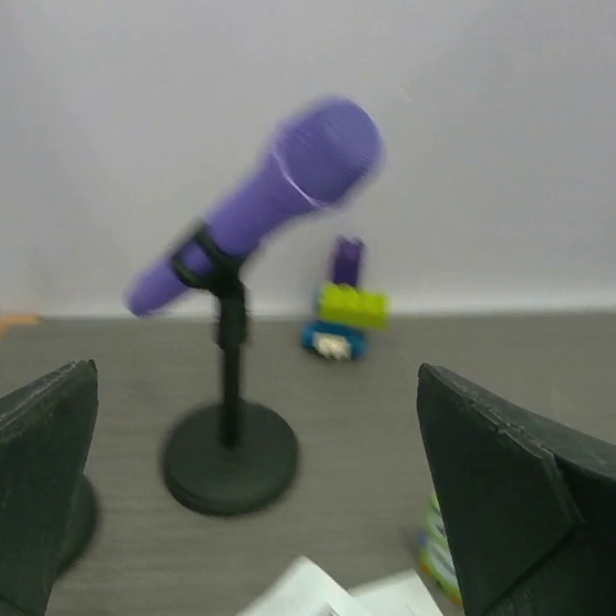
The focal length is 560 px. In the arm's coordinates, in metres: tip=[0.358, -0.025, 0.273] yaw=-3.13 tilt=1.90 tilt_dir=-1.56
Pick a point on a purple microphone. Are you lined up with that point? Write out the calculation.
Purple microphone: pixel (320, 159)
Where the gripper would land if lowered vertically: below the image
Gap right in the image ≈ 0.028 m
Gap up in the image ≈ 0.130 m
Image right, in the arm's axes = (cos(yaw), sin(yaw)) = (cos(-3.13), sin(-3.13)) = (-1.000, -0.012)
Image up, in the arm's axes = (-sin(yaw), cos(yaw)) = (0.012, -1.000)
Move = gap right · image right + gap up · image up = 0.028 · (-1.000, -0.012) + 0.130 · (0.012, -1.000) = (-0.026, -0.130) m
Goal = tip + move = (0.358, -0.025) + (-0.026, -0.130) = (0.332, -0.155) m
Distance to move = √((-0.026)² + (-0.130)²) = 0.133 m
Lined up (within 0.02 m)? 0.133 ≥ 0.02, so no
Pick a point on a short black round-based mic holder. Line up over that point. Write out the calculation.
Short black round-based mic holder: pixel (230, 448)
Where the gripper would land if lowered vertically: below the image
Gap right in the image ≈ -0.022 m
Gap up in the image ≈ 0.198 m
Image right, in the arm's axes = (cos(yaw), sin(yaw)) = (cos(-3.13), sin(-3.13)) = (-1.000, -0.012)
Image up, in the arm's axes = (-sin(yaw), cos(yaw)) = (0.012, -1.000)
Move = gap right · image right + gap up · image up = -0.022 · (-1.000, -0.012) + 0.198 · (0.012, -1.000) = (0.024, -0.198) m
Goal = tip + move = (0.358, -0.025) + (0.024, -0.198) = (0.382, -0.223) m
Distance to move = √(0.024² + (-0.198)²) = 0.199 m
Lined up to begin with (within 0.02 m)? 0.199 ≥ 0.02, so no
